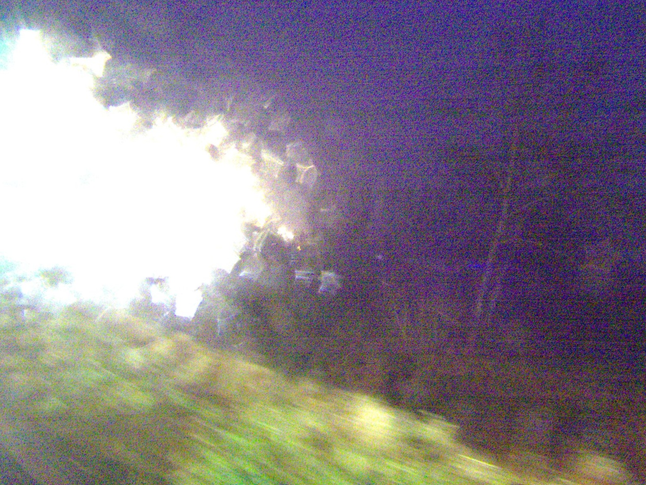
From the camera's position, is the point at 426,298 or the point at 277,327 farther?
the point at 277,327

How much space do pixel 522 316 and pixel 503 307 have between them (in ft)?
4.17

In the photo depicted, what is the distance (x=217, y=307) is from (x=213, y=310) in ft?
0.98

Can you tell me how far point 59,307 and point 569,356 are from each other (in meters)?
29.2

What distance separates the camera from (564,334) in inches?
1057

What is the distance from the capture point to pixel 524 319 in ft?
83.2

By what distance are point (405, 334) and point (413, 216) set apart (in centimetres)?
1690

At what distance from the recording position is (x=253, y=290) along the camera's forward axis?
27.2 m

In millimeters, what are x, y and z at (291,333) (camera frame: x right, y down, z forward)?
(-1785, 4977, 23794)

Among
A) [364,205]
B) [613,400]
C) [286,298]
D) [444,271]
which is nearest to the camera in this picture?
[613,400]

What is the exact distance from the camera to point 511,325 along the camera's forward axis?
25.2m

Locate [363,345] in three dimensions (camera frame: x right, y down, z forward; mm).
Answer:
(2409, 5819, 24626)

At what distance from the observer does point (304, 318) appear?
28.5 meters

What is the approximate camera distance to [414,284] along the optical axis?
22.7 meters

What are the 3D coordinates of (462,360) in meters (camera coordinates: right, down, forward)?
(7.02, 5.71, 21.21)

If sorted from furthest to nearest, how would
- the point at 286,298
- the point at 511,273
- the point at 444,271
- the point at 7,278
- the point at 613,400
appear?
the point at 286,298
the point at 511,273
the point at 444,271
the point at 613,400
the point at 7,278

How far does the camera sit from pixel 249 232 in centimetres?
2839

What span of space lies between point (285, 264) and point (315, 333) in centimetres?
521

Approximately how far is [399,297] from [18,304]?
19.2m

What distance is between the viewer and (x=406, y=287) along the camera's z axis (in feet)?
77.8

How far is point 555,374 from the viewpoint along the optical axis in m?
19.8

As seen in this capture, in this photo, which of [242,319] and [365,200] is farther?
[365,200]

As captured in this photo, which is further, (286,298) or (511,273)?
(286,298)
